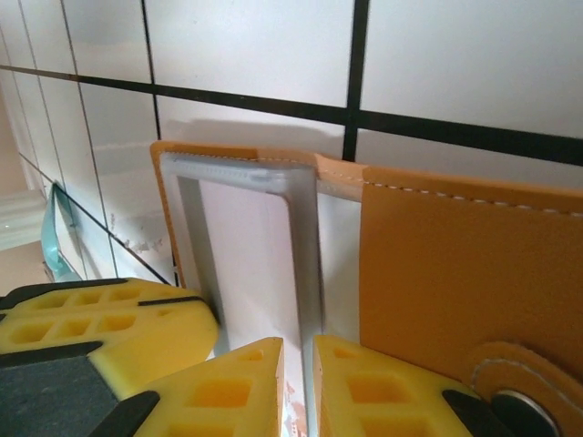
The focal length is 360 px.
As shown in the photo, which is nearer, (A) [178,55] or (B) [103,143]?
(A) [178,55]

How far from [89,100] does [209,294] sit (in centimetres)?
15.0

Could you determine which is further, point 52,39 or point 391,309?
point 52,39

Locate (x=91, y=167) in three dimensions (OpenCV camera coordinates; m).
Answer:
(-0.133, -0.037, 0.237)

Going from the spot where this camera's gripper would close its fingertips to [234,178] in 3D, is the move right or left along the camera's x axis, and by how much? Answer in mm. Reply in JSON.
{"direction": "left", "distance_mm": 17}

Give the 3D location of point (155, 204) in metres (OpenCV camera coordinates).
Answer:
(-0.067, -0.009, 0.176)

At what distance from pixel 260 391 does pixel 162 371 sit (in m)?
0.059

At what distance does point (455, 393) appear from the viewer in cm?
6.1

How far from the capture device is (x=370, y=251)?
0.073 metres

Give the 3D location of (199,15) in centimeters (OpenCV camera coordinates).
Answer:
(-2.9, -6.4, 11.1)

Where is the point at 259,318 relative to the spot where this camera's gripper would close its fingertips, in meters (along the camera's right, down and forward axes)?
(-0.012, -0.006, 0.015)

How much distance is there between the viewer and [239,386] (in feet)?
0.229

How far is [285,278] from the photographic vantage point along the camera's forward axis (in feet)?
0.302

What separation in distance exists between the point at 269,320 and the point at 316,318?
0.049 feet

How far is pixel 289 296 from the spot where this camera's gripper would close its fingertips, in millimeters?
15

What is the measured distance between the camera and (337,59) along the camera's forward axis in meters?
0.080

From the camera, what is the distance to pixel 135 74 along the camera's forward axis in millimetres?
154

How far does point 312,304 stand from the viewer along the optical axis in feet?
0.313

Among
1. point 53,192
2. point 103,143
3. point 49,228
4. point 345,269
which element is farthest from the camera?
point 53,192

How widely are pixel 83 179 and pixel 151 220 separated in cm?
11.5

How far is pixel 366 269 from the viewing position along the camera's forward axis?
75mm

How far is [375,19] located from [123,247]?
0.214m

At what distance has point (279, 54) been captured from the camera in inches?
3.60

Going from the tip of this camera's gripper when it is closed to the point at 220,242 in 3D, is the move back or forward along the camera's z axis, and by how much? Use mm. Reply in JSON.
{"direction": "forward", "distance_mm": 19}

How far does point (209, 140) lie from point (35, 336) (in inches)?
3.22

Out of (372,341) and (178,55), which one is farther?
(178,55)

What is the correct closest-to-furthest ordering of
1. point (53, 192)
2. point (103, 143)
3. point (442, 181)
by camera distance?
1. point (442, 181)
2. point (103, 143)
3. point (53, 192)
